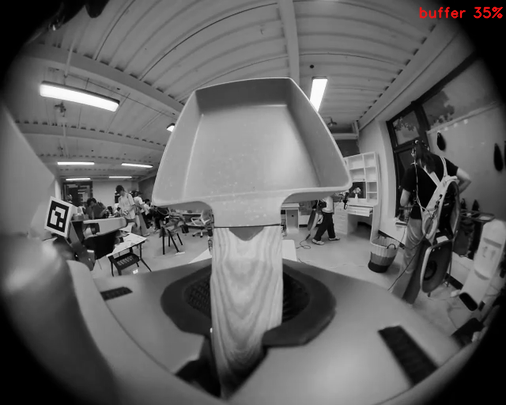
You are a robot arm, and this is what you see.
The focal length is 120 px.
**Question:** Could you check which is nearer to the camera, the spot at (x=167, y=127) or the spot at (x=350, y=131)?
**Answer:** The spot at (x=167, y=127)

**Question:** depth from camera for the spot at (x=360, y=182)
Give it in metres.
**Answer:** 2.55 m

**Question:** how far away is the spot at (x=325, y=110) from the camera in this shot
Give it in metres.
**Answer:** 2.08 m

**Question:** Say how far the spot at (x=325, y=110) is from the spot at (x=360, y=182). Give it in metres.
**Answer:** 2.04 m

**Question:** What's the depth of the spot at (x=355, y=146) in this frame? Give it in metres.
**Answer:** 2.74 m

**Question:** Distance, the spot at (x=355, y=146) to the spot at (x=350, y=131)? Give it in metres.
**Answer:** 0.49 m

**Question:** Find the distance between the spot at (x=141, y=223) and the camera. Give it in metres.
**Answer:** 3.44 m

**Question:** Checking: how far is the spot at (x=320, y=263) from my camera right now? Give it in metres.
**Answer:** 1.66 m

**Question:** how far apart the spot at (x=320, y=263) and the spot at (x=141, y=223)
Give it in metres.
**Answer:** 5.46 m

